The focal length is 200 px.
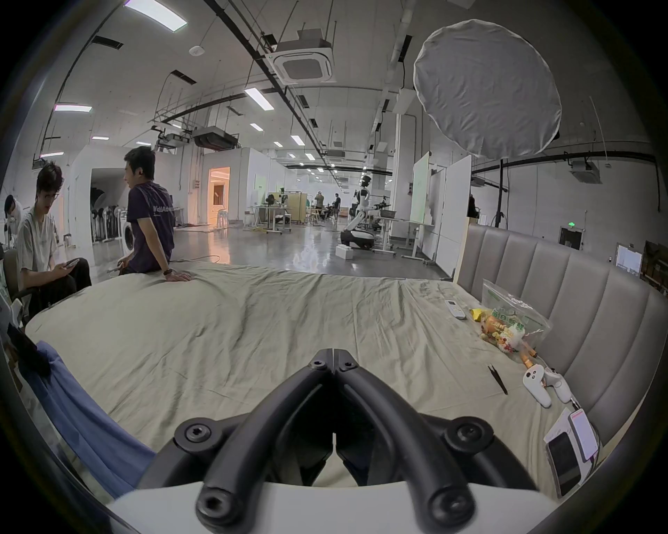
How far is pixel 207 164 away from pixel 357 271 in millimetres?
7299

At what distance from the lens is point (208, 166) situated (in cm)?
595.1

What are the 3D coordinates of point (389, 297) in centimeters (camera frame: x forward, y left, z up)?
(79.6, -23.1, -12.5)

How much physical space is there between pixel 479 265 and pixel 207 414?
1091mm

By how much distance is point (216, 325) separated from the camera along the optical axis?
0.493 m

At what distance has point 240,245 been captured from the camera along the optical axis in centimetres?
386.9

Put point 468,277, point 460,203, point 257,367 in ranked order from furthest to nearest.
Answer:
point 460,203
point 468,277
point 257,367

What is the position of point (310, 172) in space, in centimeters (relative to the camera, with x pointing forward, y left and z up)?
(676.7, 89.9, 352.8)

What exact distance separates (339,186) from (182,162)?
6.066 meters

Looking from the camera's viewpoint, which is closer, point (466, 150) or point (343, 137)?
point (466, 150)

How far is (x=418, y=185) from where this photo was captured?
3.860m

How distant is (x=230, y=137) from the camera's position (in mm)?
5452

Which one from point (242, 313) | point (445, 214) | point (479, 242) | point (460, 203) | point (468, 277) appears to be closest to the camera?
point (242, 313)

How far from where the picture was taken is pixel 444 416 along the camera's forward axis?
0.882 feet

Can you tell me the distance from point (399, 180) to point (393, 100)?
275.6 cm

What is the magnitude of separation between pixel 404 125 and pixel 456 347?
650.6 cm

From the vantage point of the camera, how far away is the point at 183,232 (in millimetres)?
5177

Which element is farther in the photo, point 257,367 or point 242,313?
point 242,313

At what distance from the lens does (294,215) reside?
22.456 feet

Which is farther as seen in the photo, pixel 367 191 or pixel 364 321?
pixel 367 191

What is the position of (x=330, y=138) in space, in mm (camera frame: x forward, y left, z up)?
(6664, 157, 5042)

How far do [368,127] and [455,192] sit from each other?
5.416 metres

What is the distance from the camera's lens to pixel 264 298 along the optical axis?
0.691 metres
